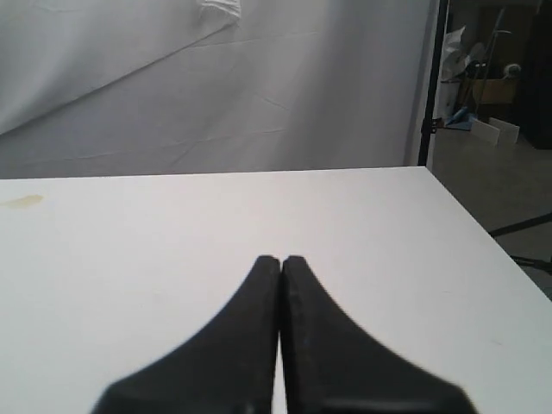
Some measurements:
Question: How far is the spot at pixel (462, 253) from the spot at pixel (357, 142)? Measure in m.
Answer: 0.788

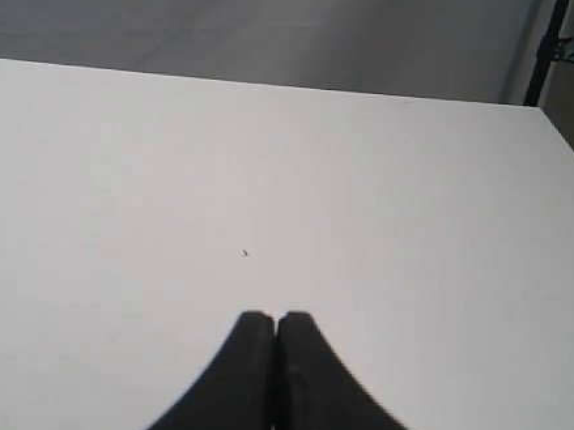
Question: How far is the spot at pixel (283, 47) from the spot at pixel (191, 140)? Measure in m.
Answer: 0.666

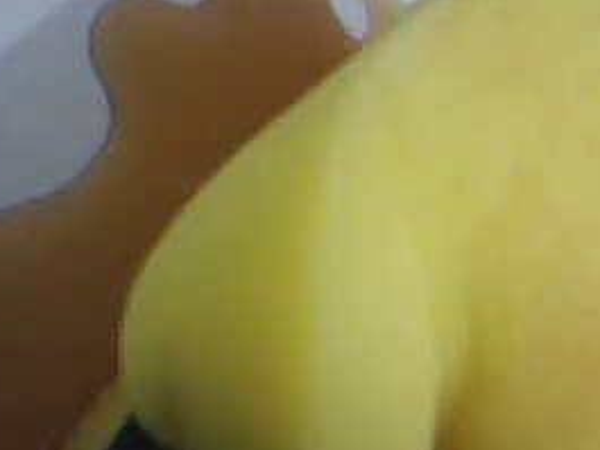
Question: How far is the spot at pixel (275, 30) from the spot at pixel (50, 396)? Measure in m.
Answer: 0.068

